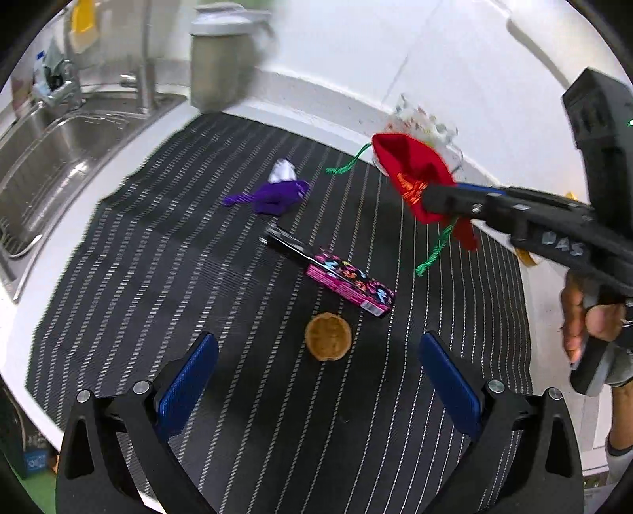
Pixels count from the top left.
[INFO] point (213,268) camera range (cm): 19
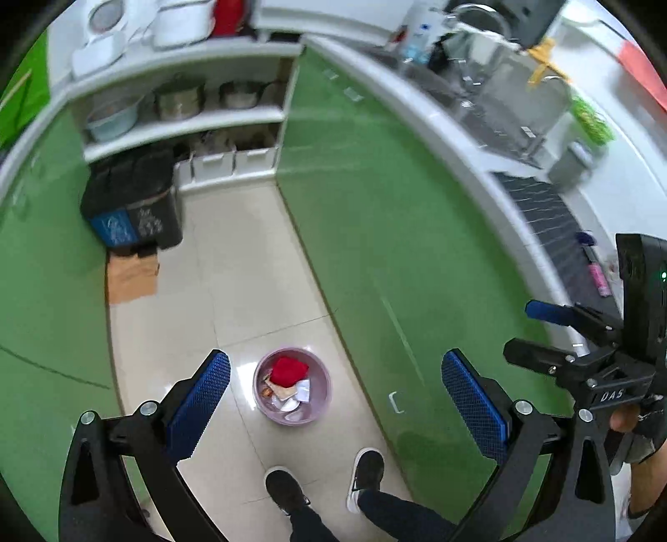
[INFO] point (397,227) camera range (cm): 52
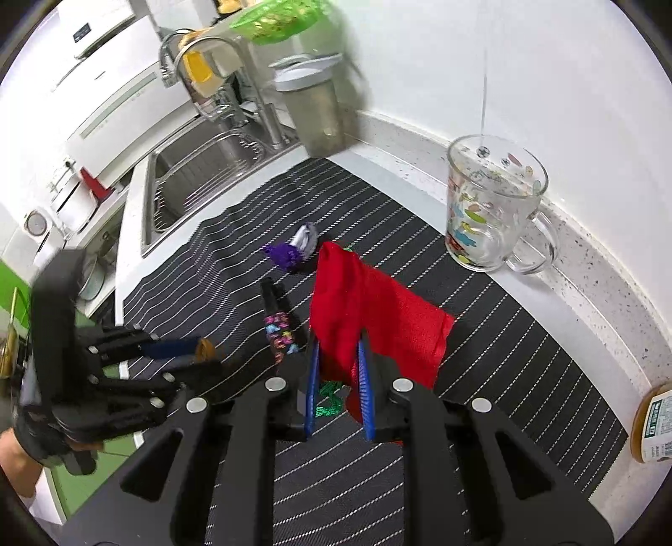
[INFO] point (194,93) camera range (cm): 78
